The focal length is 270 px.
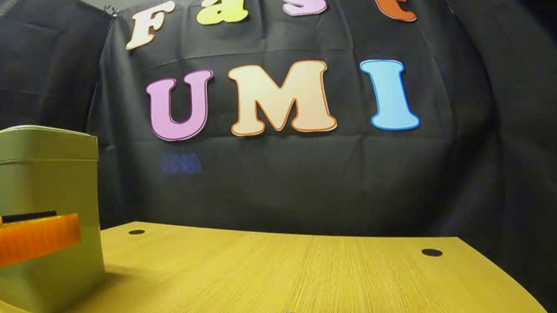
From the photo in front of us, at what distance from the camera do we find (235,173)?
35.53 inches

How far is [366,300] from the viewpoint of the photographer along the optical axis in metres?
0.34

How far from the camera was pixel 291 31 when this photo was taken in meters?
0.94

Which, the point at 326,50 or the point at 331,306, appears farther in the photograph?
the point at 326,50

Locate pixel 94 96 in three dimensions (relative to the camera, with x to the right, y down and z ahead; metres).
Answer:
(-0.871, -0.415, 1.100)

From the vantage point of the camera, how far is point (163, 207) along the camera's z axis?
952 mm

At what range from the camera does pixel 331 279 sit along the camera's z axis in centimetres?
42.3

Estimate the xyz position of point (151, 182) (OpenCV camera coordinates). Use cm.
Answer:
(-49.9, 9.9, 97.3)

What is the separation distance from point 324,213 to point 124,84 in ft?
3.39

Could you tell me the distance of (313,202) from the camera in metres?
0.83

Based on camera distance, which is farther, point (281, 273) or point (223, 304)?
point (281, 273)

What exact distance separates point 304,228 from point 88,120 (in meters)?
1.15

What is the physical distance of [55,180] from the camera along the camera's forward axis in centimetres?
26.6

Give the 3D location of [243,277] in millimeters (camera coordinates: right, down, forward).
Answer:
(-56, 238, 422)

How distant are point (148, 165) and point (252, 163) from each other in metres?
0.43

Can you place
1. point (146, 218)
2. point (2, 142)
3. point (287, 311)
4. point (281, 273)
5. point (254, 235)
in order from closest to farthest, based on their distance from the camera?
point (2, 142) → point (287, 311) → point (281, 273) → point (254, 235) → point (146, 218)

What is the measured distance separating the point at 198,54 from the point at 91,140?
31.53 inches

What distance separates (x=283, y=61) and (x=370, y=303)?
87.1 centimetres

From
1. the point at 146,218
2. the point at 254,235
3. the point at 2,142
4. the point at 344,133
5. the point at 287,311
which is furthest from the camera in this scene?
the point at 146,218

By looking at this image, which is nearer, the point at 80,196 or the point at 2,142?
the point at 2,142

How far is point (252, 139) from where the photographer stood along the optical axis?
0.90m

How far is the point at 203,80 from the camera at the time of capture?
981 millimetres

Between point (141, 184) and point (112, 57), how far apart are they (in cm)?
75.5
